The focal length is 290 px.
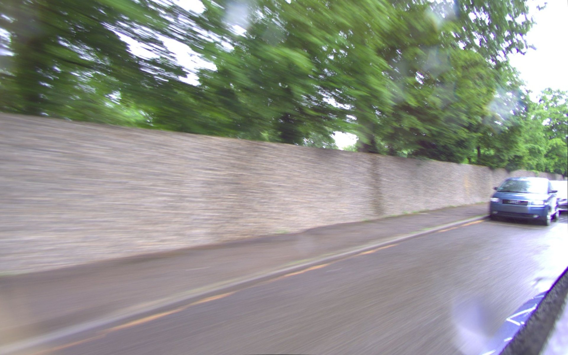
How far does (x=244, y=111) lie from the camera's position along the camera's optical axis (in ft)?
29.3

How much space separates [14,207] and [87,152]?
3.92ft

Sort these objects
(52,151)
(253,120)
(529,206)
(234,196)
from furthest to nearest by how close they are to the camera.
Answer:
1. (529,206)
2. (253,120)
3. (234,196)
4. (52,151)

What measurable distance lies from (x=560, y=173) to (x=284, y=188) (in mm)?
44727

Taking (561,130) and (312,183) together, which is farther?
(561,130)

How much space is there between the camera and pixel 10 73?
5.04 meters

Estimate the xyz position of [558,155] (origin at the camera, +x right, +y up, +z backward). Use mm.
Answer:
(30405, 1927, -32148)

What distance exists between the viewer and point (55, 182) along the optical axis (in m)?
4.49

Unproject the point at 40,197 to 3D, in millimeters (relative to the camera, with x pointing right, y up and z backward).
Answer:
(-3567, -334, -4373)

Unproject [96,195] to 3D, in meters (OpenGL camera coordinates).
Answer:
(-3.01, -0.33, -4.80)

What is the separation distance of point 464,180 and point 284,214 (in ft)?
41.6

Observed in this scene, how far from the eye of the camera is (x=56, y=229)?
175 inches

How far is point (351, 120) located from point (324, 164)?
1937 mm

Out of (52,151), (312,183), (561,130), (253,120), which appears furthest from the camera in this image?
(561,130)

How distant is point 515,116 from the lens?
17.9 metres

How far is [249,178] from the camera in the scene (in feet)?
22.4

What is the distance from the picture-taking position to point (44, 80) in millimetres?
5418

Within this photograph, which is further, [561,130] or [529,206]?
[561,130]

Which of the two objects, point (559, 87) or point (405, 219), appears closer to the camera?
point (405, 219)

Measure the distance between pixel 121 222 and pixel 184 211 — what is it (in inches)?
44.0

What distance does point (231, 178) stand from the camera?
6.50 m

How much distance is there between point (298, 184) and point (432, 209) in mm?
7853

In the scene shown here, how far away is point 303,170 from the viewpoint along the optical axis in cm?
797
